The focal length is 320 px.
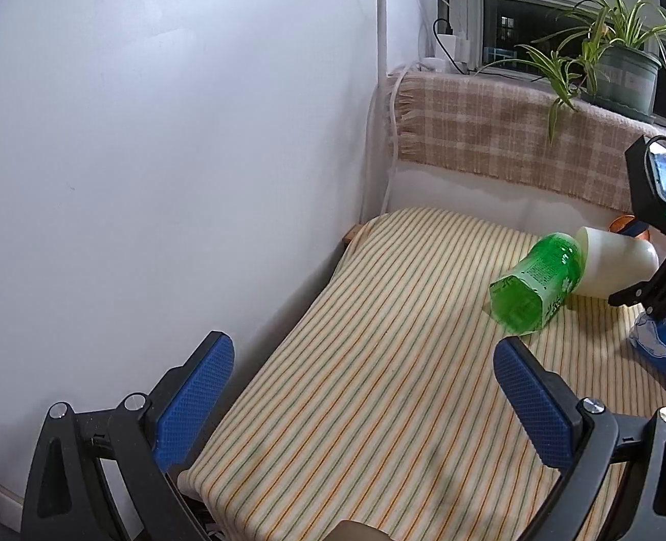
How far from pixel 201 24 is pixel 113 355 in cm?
24.3

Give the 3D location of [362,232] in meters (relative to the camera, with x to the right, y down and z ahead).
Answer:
(0.040, -0.051, 0.423)

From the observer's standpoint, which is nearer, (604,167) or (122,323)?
(122,323)

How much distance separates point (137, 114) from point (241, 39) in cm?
10.5

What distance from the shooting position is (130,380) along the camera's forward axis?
201 millimetres

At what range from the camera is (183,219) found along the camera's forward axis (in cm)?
21.4

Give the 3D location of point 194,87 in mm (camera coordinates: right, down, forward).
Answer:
(-100, -125, 177)

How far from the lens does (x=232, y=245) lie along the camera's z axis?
267 mm

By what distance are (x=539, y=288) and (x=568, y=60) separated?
0.272m

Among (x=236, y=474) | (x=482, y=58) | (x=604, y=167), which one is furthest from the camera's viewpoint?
(x=482, y=58)

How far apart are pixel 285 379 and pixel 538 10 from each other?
124.4cm

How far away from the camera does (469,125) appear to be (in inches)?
14.13

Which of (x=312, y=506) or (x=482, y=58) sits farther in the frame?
(x=482, y=58)

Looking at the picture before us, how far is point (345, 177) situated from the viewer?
0.399 meters

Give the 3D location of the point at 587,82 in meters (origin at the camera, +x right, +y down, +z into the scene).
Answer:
(0.282, -0.208, 0.215)

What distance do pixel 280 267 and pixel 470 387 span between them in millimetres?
224

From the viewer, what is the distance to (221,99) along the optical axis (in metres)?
0.202

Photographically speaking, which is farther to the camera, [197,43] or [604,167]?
[604,167]

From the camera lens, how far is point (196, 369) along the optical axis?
0.282ft

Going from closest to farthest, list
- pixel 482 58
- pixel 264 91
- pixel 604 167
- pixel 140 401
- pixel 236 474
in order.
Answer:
pixel 140 401
pixel 236 474
pixel 264 91
pixel 604 167
pixel 482 58

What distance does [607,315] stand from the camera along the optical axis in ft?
0.792

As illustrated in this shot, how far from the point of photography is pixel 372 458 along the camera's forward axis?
183 millimetres

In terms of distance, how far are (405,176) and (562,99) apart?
26.3 cm
